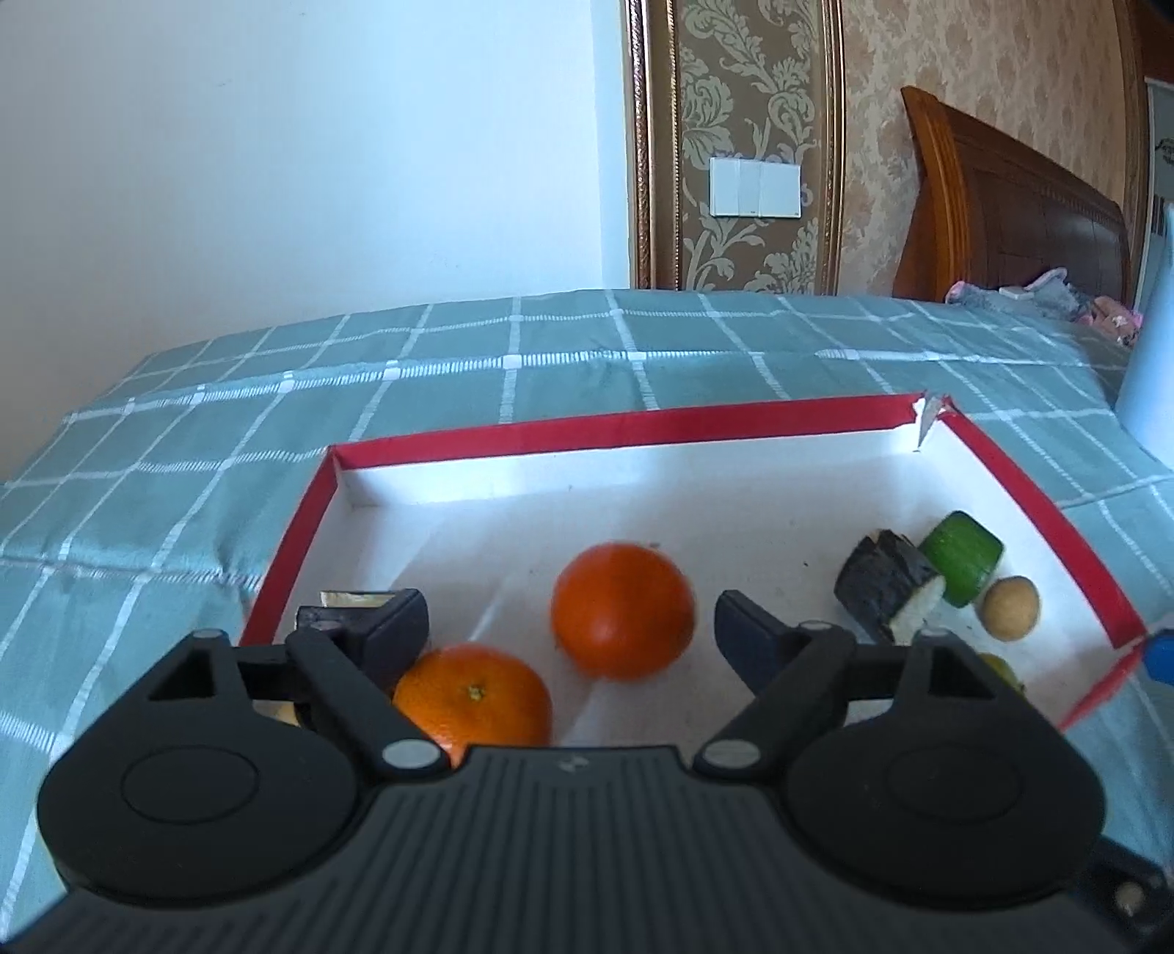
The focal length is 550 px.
<question>Sweeping across the picture rightward, which of the green fruit at pixel (963, 551) or the orange at pixel (621, 604) gets touched last?</question>
<answer>the green fruit</answer>
<question>If the left half of the photo were blacked out, could you still see the green fruit at pixel (963, 551)?</question>
<answer>yes</answer>
